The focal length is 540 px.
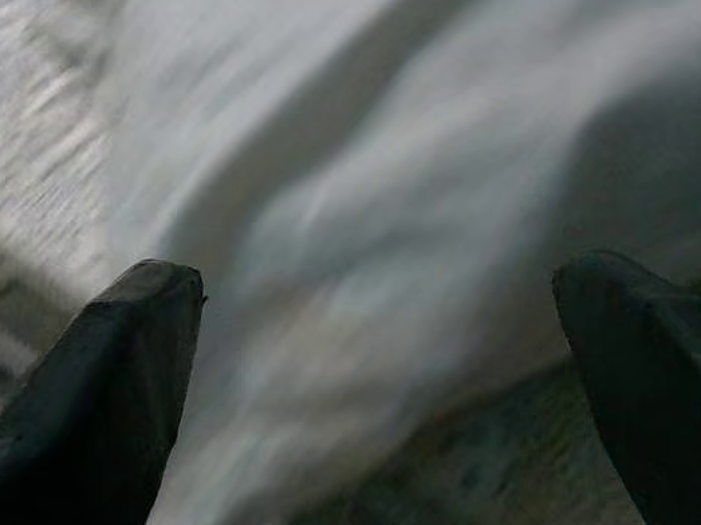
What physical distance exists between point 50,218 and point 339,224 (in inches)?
10.31

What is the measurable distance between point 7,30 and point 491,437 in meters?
0.475

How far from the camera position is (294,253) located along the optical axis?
0.124 meters

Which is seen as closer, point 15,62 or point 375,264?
point 375,264

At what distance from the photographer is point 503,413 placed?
23.4 cm

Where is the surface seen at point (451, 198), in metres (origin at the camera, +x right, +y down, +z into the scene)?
(0.022, -0.014, 0.119)

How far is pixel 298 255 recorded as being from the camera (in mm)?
124

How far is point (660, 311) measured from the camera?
0.236 ft

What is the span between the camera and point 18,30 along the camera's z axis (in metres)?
0.435

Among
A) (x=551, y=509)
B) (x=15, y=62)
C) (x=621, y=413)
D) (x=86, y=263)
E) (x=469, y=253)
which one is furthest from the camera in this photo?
(x=15, y=62)

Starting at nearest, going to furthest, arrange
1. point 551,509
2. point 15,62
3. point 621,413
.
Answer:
point 621,413 < point 551,509 < point 15,62

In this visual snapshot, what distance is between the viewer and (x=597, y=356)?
0.090 m

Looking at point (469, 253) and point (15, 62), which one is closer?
point (469, 253)

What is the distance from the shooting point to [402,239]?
12.1 cm

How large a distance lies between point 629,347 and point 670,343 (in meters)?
0.010

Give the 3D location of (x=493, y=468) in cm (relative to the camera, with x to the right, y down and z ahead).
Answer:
(5.8, 8.3, 22.4)

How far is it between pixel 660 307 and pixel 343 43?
0.092m

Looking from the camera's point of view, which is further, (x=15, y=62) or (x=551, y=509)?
(x=15, y=62)

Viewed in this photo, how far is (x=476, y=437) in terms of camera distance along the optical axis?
9.10 inches

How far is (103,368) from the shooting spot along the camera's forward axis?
64 millimetres

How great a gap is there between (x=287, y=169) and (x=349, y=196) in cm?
1.7

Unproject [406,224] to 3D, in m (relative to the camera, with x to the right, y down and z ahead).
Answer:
(0.012, -0.008, 0.120)
